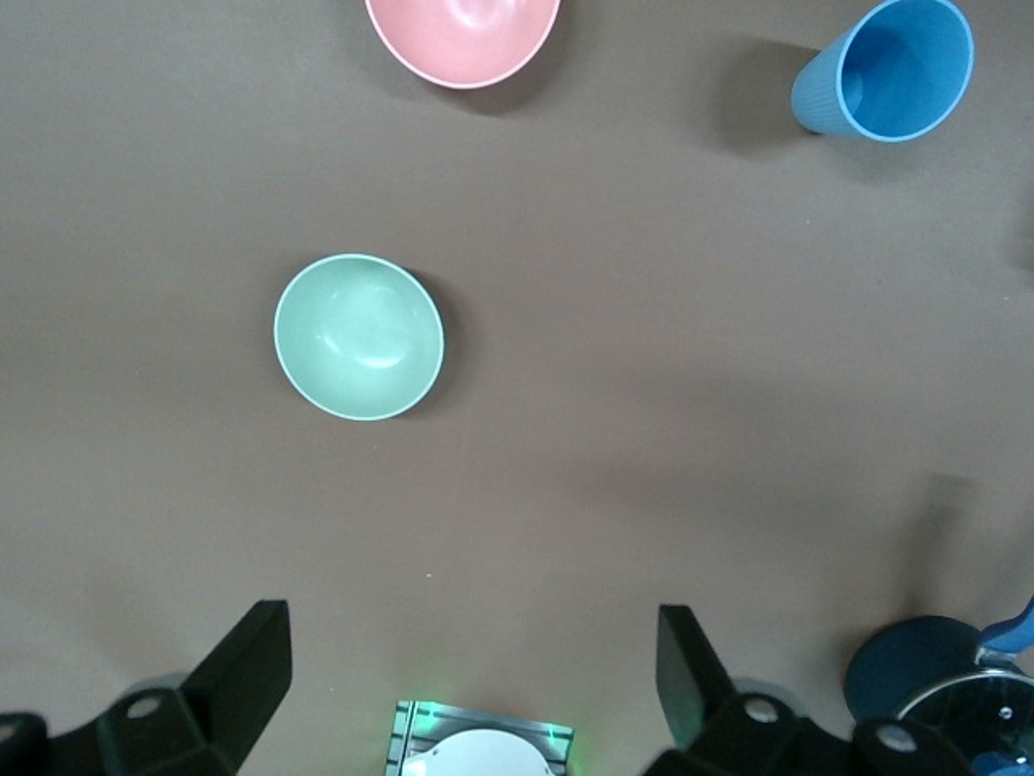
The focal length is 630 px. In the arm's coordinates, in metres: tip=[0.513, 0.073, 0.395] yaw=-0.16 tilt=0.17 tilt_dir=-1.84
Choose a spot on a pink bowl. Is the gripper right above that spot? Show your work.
Pink bowl: pixel (461, 44)
Spot straight below the gripper: (512, 330)
Gap right in the picture ~ -0.037 m
Gap up in the picture ~ 0.220 m
Picture right, in the arm's axes = (cos(yaw), sin(yaw)) = (cos(-0.16), sin(-0.16)) = (0.987, -0.159)
Picture up, in the arm's axes = (-sin(yaw), cos(yaw)) = (0.159, 0.987)
Move = gap right * picture right + gap up * picture up = -0.037 * (0.987, -0.159) + 0.220 * (0.159, 0.987) = (-0.002, 0.223) m
Target = tip + move = (0.513, 0.073) + (-0.002, 0.223) = (0.511, 0.296) m
Distance to move = sqrt((-0.002)**2 + 0.223**2) = 0.223 m
Lined up (within 0.02 m)? 0.223 >= 0.02, so no
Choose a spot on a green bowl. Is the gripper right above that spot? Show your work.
Green bowl: pixel (357, 327)
Spot straight below the gripper: (512, 330)
Gap right in the picture ~ -0.133 m
Gap up in the picture ~ 0.004 m
Picture right, in the arm's axes = (cos(yaw), sin(yaw)) = (cos(-0.16), sin(-0.16)) = (0.987, -0.159)
Picture up, in the arm's axes = (-sin(yaw), cos(yaw)) = (0.159, 0.987)
Move = gap right * picture right + gap up * picture up = -0.133 * (0.987, -0.159) + 0.004 * (0.159, 0.987) = (-0.131, 0.025) m
Target = tip + move = (0.513, 0.073) + (-0.131, 0.025) = (0.382, 0.098) m
Distance to move = sqrt((-0.131)**2 + 0.025**2) = 0.133 m
Lined up (within 0.02 m)? 0.133 >= 0.02, so no
